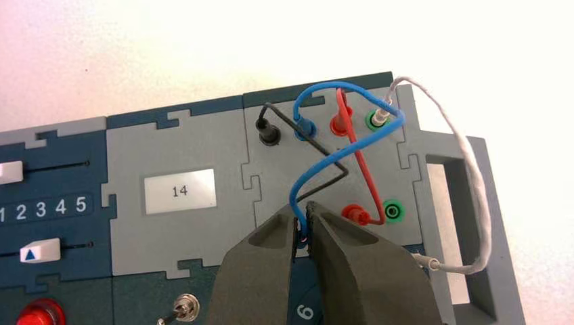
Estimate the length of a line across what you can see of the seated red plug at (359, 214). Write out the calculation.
Physical span ≈ 1.7 cm
Opposite edges: (344, 207), (370, 220)
Span in the image = sqrt((370 - 344)^2 + (220 - 207)^2) = 29 px
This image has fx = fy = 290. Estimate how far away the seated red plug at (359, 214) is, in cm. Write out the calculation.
Depth = focal length * physical span / span in the image = 290 * 1.7 / 29 = 17.0 cm
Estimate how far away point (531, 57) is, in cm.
22.4
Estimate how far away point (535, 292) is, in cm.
20.8
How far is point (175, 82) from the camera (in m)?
0.29
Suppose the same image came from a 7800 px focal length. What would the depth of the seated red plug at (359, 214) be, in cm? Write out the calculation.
Depth = focal length * physical span / span in the image = 7800 * 1.7 / 29 = 457.2 cm
